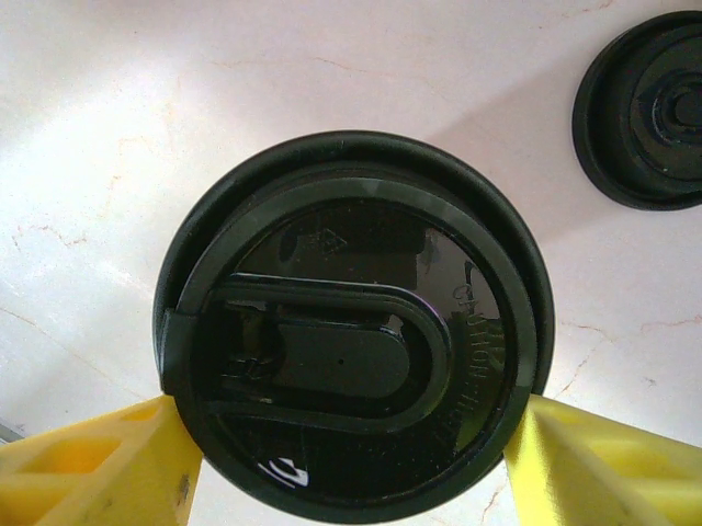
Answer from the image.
Could you estimate how far point (138, 80) is from the camera?
A: 20.2 centimetres
B: 40.0 centimetres
=> A
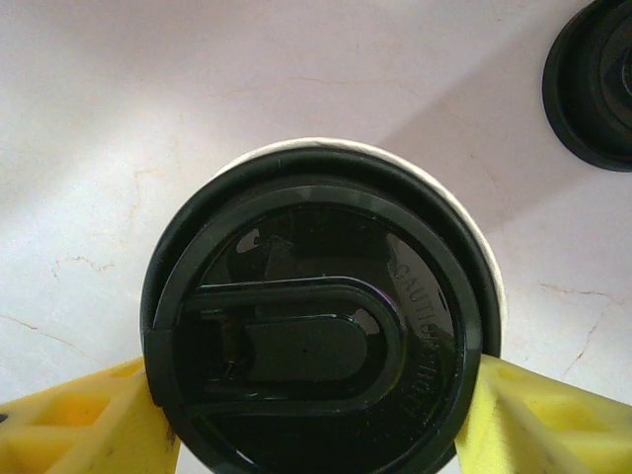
Could you estimate how far point (580, 250) is from the camera?
A: 65.0 centimetres
B: 36.1 centimetres
C: 20.1 centimetres
D: 117.1 centimetres
=> C
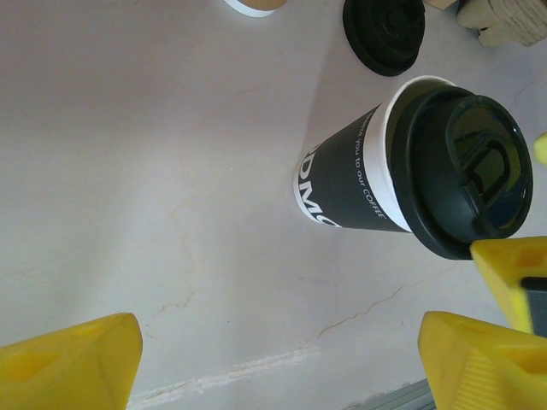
Could you estimate how far point (462, 92) is from the camera?
A: 16.7 centimetres
B: 8.0 centimetres
C: 3.9 centimetres
=> A
